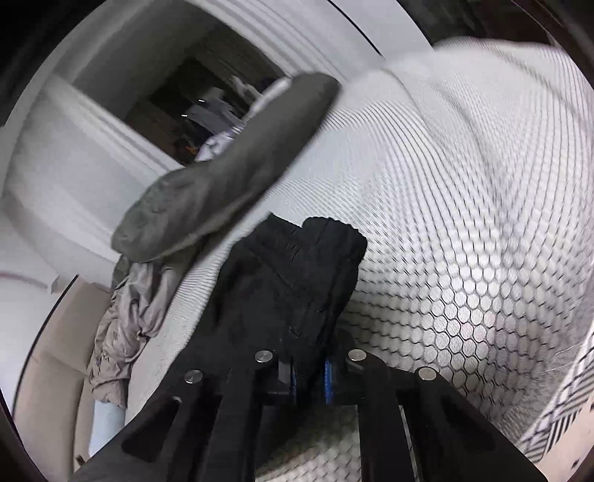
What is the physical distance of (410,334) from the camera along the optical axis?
15.8 centimetres

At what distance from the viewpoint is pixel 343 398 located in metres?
0.069

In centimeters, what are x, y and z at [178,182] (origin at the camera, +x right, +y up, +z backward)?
(-44.6, 24.4, -68.6)

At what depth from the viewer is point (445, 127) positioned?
19.5cm

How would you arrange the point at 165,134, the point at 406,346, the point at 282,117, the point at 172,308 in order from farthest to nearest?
the point at 165,134
the point at 172,308
the point at 282,117
the point at 406,346

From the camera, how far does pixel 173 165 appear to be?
142.5 centimetres

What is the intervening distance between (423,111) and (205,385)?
35.5 cm

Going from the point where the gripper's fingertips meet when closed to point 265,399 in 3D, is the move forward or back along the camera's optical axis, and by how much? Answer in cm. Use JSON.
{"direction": "back", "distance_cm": 6.0}

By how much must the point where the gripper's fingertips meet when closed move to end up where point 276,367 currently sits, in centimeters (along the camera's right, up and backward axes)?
(-1.3, -1.0, 4.6)

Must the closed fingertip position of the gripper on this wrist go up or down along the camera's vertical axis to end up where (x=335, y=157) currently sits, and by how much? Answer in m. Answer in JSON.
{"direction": "up", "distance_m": 0.200}

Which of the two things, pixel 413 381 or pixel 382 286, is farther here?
pixel 382 286

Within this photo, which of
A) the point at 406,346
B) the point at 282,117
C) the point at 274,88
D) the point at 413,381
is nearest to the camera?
the point at 413,381

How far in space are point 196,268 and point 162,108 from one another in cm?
368.2

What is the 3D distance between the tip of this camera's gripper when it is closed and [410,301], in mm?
96

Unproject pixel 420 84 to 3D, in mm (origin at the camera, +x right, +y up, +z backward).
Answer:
(189, 279, -267)

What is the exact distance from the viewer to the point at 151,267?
0.697m

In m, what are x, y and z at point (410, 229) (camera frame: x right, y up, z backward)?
(0.098, 0.022, -0.200)

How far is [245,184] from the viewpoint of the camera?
1.581ft

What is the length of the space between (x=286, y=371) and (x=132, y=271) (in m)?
0.926

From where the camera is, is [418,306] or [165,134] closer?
[418,306]

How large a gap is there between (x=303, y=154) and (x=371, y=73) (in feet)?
1.092

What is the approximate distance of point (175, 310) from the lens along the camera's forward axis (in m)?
0.638

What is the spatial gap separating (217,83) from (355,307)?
13.379 ft

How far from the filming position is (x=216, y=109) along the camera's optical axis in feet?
9.203

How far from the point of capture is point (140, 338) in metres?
0.731

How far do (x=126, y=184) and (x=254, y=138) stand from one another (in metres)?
1.675

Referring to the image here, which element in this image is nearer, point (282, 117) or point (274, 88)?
point (282, 117)
